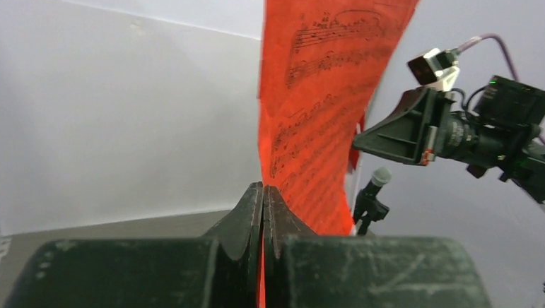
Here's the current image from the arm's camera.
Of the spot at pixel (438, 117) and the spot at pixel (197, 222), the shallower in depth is the spot at pixel (438, 117).
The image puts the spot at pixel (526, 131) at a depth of 39.3cm.
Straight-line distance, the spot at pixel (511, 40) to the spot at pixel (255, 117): 73.4cm.
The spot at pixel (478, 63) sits 86.7cm from the camera.
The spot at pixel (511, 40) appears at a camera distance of 80.1cm.
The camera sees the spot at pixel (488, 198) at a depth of 86.5cm.
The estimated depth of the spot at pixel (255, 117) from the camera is 100.1cm.
